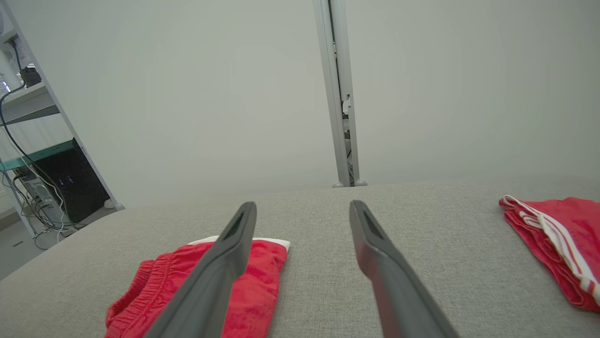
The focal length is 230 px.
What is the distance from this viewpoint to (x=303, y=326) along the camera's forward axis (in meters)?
0.20

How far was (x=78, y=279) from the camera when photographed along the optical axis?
33.1 centimetres

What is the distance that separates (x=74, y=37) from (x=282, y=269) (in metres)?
1.00

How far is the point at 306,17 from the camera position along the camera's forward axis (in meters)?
0.56

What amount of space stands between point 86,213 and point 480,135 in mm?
2106

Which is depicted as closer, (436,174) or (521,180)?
(521,180)

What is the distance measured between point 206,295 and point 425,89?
0.69m

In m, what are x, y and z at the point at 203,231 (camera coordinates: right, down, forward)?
(-0.159, 0.072, 0.379)

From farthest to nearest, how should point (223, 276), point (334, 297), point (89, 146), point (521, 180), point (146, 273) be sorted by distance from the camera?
point (89, 146), point (521, 180), point (146, 273), point (334, 297), point (223, 276)

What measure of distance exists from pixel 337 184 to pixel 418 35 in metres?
0.44

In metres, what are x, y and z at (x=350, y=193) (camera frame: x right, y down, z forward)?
(0.092, 0.010, 0.422)

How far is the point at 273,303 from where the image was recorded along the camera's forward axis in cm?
21.3

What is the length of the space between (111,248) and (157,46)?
0.59m

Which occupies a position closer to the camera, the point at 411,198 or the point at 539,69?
the point at 411,198

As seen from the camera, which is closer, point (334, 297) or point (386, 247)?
point (386, 247)

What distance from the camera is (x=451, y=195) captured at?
0.35 metres

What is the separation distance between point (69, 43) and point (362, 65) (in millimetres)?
929

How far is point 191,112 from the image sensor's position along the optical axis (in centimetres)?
74.0

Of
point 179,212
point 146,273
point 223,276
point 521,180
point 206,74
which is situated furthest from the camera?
point 206,74

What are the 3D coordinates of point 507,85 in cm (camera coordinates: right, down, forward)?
(50.4, -25.0, 54.1)

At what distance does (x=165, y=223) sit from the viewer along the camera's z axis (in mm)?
442

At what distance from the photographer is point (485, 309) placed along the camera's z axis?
188 millimetres

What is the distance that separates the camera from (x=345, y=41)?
57.9cm
